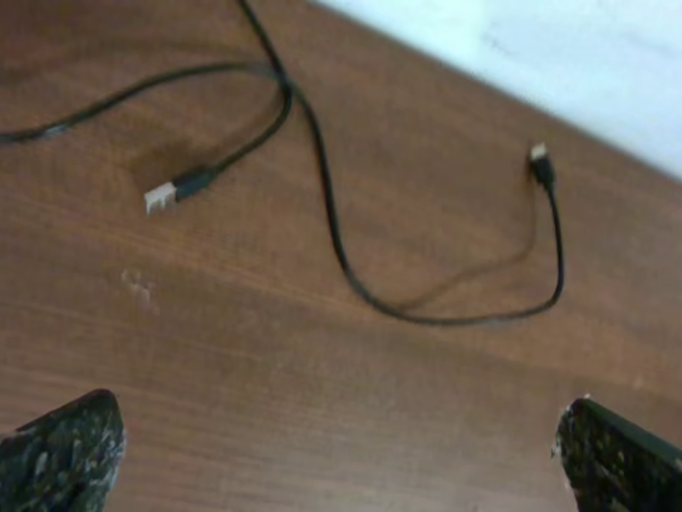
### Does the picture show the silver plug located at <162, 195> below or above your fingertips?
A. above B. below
A

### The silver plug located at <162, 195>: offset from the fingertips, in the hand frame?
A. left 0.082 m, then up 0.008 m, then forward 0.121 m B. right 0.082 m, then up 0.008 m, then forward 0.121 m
A

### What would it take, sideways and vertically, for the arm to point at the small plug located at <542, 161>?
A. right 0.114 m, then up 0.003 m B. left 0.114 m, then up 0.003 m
A

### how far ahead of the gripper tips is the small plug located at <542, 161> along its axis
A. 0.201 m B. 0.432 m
A

